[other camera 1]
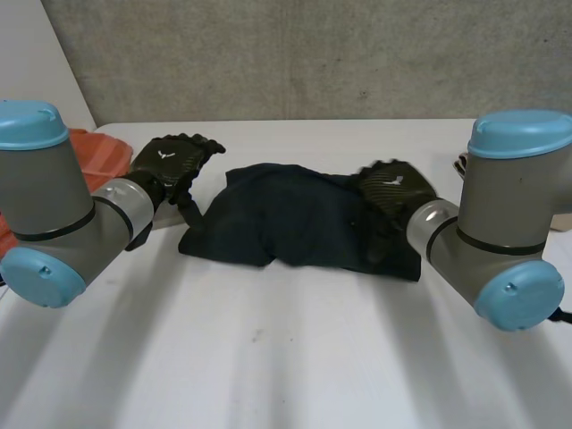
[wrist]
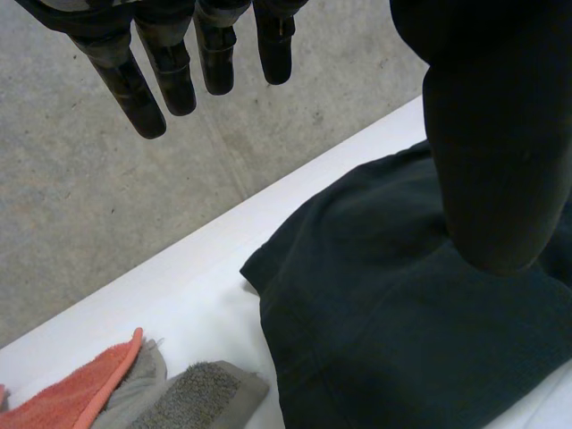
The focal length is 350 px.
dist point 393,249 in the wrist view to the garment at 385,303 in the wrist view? 2.1 in
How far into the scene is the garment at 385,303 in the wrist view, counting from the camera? 9.2 in
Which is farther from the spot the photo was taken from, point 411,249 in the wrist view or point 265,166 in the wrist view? point 265,166 in the wrist view
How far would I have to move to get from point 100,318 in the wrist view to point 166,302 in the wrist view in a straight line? 4.5 in
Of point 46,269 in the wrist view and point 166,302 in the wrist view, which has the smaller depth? point 166,302 in the wrist view
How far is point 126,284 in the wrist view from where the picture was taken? 20.6 in
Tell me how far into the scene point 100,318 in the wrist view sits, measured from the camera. 17.9 in
